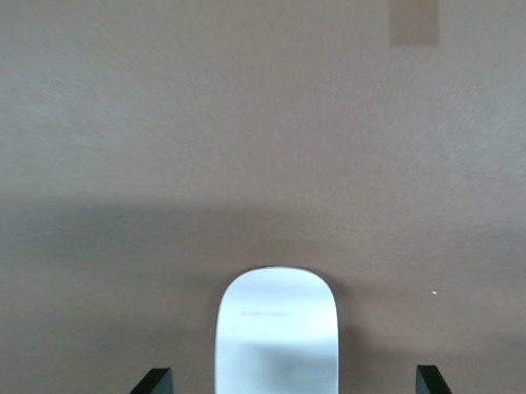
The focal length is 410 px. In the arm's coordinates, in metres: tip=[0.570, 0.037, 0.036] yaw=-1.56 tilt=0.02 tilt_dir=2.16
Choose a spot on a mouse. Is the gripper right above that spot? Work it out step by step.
Mouse: pixel (278, 315)
Spot straight below the gripper: (301, 344)
Error right in the picture ≈ -0.011 m
Error up in the picture ≈ 0.014 m
Picture right, in the arm's axes = (cos(yaw), sin(yaw)) = (cos(-1.56), sin(-1.56)) = (0.011, -1.000)
Picture up, in the arm's axes = (-sin(yaw), cos(yaw)) = (1.000, 0.011)
Move = error right * picture right + error up * picture up = -0.011 * (0.011, -1.000) + 0.014 * (1.000, 0.011) = (0.014, 0.011) m
Goal = tip + move = (0.570, 0.037) + (0.014, 0.011) = (0.584, 0.048) m
Distance to move = sqrt(0.014^2 + 0.011^2) = 0.018 m
Lined up (within 0.02 m)? 0.018 < 0.02, so yes
